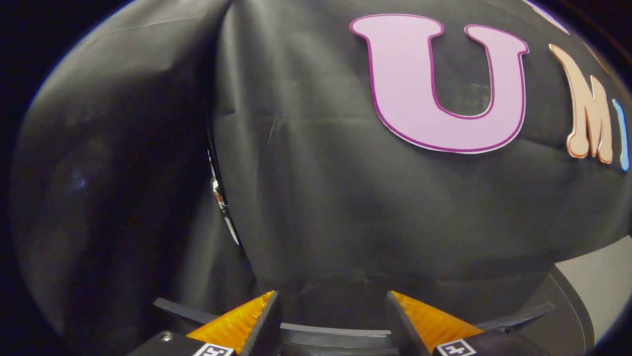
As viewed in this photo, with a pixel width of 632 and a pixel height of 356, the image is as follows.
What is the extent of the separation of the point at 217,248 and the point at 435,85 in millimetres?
448

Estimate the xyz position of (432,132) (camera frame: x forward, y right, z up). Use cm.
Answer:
(27.0, 15.6, 7.8)

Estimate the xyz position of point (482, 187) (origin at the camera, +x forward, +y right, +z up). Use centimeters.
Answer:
(26.5, 24.7, -0.5)

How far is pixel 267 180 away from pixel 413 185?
21.8cm

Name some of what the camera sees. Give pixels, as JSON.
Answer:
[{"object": "lid", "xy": [602, 283]}, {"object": "washing machine", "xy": [332, 344]}]

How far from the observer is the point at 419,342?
0.062 meters

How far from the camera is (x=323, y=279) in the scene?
1.183ft

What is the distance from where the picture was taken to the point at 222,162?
0.324 metres

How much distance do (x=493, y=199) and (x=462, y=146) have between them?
112 mm

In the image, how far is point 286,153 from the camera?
1.069 feet

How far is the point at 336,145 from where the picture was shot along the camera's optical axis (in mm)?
313

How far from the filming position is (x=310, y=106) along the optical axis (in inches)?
12.01

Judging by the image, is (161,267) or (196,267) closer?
(161,267)

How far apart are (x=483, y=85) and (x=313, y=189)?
31.6 cm

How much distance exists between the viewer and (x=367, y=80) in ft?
0.908

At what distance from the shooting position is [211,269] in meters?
0.324
